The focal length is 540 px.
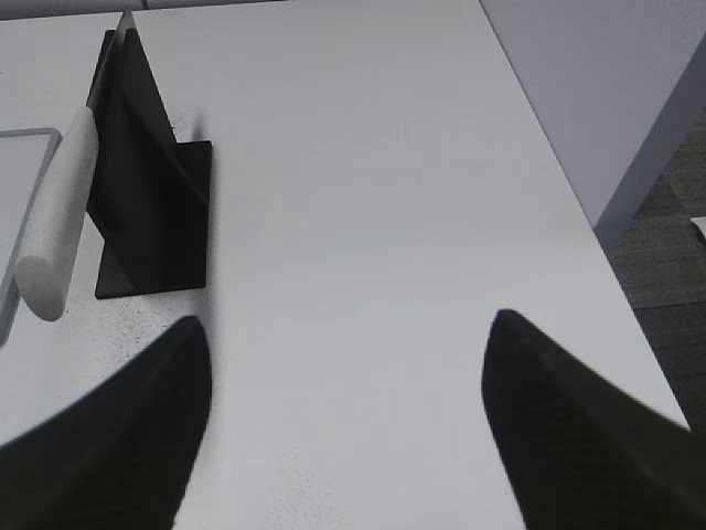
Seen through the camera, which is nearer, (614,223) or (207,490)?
(207,490)

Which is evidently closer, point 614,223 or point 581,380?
point 581,380

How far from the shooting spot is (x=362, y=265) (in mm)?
401

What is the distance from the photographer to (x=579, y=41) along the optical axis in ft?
1.32

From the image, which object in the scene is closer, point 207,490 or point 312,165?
point 207,490

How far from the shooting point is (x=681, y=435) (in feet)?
0.24

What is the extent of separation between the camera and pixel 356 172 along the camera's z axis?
457mm

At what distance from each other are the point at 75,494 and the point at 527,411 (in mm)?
71

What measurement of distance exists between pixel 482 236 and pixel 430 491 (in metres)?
0.19

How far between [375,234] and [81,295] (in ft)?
0.71

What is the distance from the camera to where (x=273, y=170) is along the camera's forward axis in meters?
0.46

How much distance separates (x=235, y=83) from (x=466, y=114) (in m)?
0.23

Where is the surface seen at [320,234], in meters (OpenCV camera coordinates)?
(-0.027, -0.008, 0.418)

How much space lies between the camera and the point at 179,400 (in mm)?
97

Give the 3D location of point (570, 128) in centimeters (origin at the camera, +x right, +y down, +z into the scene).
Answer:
(17.2, -9.3, 43.5)

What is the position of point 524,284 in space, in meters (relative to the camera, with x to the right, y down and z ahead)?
(0.122, 0.028, 0.390)

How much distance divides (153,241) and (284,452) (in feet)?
0.56

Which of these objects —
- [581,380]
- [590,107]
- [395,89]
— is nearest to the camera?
[581,380]

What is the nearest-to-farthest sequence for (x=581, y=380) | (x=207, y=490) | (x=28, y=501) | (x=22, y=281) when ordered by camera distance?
(x=28, y=501) < (x=581, y=380) < (x=22, y=281) < (x=207, y=490)

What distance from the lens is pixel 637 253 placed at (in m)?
1.37

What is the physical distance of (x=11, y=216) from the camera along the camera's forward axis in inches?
16.77

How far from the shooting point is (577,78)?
16.32 inches

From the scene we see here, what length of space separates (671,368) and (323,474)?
1.13 metres
